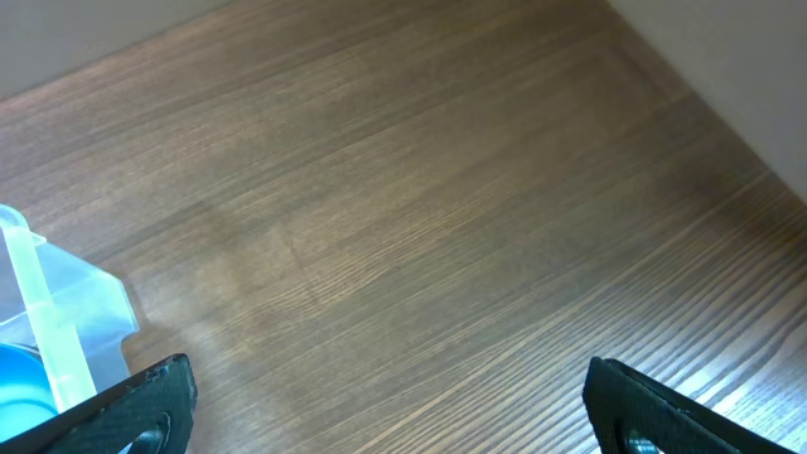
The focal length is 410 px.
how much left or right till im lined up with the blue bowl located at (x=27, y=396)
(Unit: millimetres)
Left: 279 millimetres.

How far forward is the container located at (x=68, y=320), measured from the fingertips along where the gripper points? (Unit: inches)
5.8 inches.

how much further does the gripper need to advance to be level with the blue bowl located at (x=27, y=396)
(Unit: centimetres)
14.9 centimetres.

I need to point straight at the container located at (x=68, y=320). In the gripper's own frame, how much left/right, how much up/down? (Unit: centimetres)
Left: 22.2 centimetres / down: 9.9 centimetres.

